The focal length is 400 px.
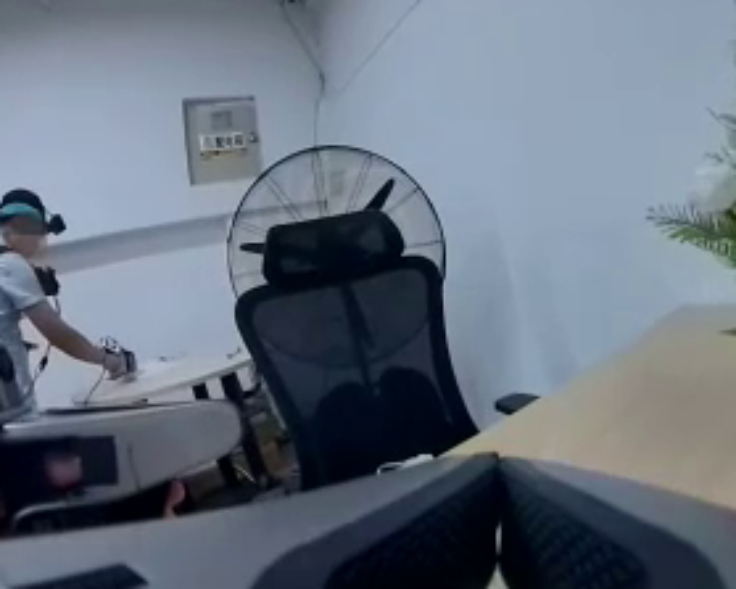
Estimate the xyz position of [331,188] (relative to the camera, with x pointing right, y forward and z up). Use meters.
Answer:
(-0.135, 1.395, 0.360)

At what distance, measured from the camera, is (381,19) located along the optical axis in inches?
72.78

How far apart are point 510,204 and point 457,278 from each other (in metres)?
0.485

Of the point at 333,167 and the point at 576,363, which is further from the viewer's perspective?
the point at 333,167

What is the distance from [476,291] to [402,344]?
0.686 meters

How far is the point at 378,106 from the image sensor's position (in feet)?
6.712

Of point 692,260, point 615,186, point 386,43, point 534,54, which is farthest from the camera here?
point 386,43

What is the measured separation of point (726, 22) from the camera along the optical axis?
1.691ft

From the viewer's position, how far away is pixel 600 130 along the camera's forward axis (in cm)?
91.0

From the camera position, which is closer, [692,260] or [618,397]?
[618,397]

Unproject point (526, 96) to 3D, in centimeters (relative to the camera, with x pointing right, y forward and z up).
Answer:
(48.0, 113.2, 65.2)

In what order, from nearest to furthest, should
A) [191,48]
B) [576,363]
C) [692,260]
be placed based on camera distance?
[692,260]
[576,363]
[191,48]

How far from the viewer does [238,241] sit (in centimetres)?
147.3

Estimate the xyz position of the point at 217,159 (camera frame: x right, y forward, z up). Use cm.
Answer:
(-97.7, 253.8, 82.2)

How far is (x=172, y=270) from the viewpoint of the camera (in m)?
2.505

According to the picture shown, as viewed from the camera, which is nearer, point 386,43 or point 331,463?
point 331,463

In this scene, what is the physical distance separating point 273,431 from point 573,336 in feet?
6.379

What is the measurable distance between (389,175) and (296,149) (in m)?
1.578

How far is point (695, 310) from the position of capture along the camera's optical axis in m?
0.703

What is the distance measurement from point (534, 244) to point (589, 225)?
24.6 centimetres

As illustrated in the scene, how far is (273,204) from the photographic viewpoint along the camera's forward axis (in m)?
1.437

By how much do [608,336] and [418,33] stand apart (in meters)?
1.524

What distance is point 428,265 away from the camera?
1.105m
